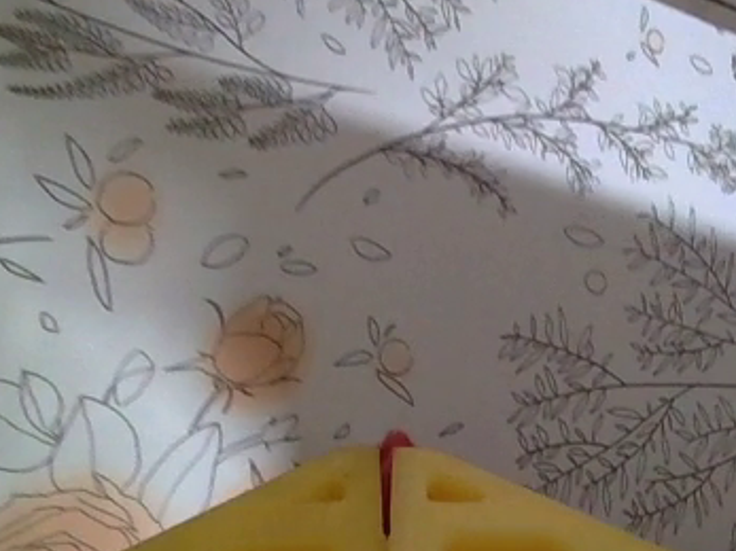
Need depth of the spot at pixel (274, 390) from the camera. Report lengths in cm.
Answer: approx. 16.6 cm
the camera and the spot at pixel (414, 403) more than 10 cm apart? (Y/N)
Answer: Y
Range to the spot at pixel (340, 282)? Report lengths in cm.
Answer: approx. 17.3 cm
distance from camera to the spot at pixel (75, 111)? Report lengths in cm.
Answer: approx. 15.2 cm
